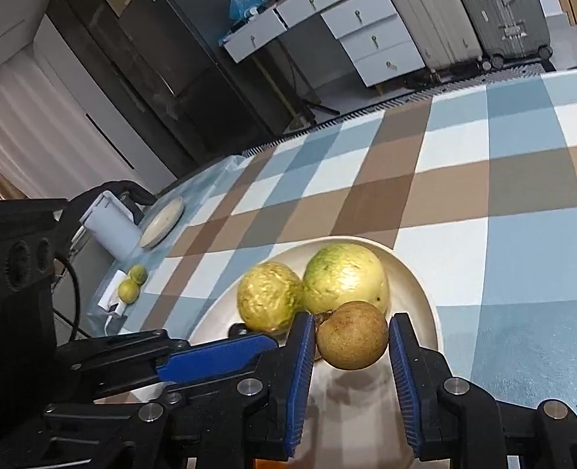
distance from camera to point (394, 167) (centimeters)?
28.9
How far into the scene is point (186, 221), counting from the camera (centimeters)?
87.8
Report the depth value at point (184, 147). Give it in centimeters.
263.5
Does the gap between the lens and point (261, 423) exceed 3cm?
yep
